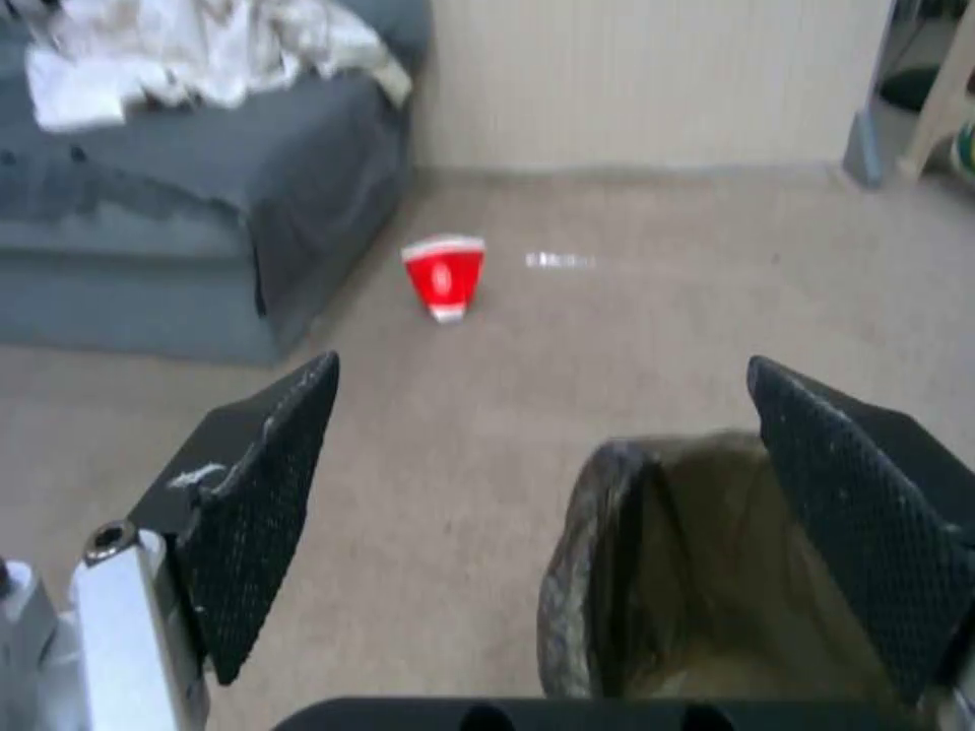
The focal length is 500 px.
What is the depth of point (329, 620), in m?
0.56
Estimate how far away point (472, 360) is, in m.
0.85
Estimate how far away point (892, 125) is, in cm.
142.8
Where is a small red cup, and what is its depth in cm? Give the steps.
Pixel: (445, 262)
Opposite edges: (411, 279), (478, 279)
Size in the image = 478 - 411 = 67 px
True size ≈ 12.3 cm
Distance = focal length * true size / size in the image = 500 * 12.3 / 67 = 91.8 cm
